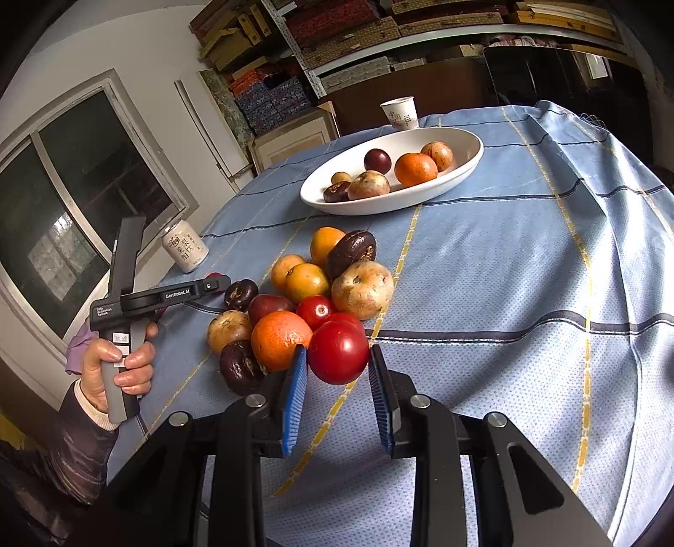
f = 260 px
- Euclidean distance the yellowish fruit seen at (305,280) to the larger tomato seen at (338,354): 9.8 cm
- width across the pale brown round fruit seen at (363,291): 4.3 cm
